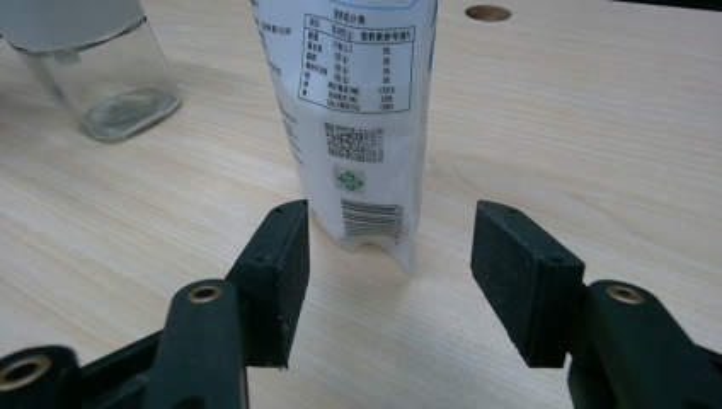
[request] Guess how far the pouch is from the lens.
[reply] 12.2 centimeters
